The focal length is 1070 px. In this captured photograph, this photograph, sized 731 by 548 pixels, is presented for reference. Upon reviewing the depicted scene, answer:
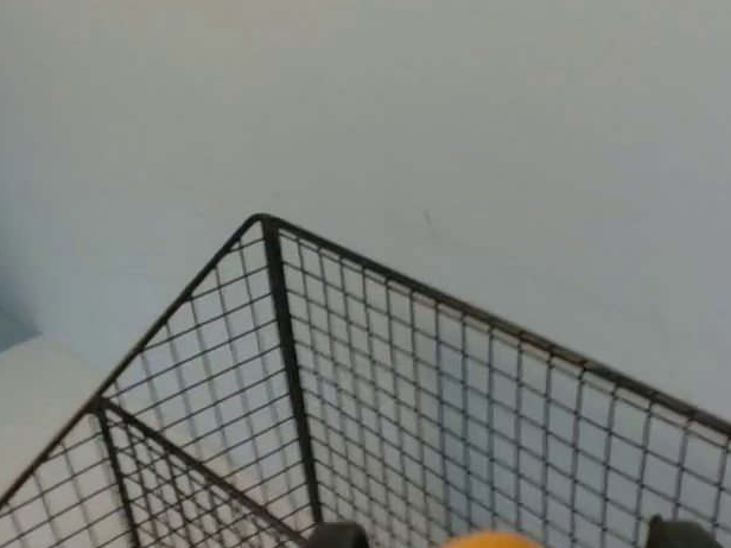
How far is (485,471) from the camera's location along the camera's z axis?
496mm

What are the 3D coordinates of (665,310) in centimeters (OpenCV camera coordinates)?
(10.7, 1.3, 37.8)

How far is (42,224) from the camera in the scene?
30.25 inches

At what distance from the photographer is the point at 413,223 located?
47.8cm

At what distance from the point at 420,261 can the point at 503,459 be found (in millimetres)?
97

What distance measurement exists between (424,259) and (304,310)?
0.115m

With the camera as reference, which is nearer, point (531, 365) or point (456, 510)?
point (531, 365)

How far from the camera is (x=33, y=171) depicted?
29.38 inches

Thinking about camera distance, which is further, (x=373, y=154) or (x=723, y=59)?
(x=373, y=154)

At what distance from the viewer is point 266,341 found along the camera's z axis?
0.598 meters

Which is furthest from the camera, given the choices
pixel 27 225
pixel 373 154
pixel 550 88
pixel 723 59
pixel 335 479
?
pixel 27 225

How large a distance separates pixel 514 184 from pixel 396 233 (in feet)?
0.271

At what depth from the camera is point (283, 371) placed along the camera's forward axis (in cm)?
60.2

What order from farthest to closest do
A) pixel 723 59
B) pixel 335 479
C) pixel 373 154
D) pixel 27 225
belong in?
pixel 27 225 → pixel 335 479 → pixel 373 154 → pixel 723 59

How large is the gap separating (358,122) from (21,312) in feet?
1.531

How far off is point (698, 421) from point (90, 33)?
1.366ft

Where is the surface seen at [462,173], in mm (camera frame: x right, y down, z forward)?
(40, -41, 444)

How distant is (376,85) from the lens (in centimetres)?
46.7

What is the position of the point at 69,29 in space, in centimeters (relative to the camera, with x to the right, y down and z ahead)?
(-16.6, -13.8, 63.9)

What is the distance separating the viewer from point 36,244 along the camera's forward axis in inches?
31.02

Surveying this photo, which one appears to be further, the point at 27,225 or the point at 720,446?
the point at 27,225

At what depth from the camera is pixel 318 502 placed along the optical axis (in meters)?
0.609
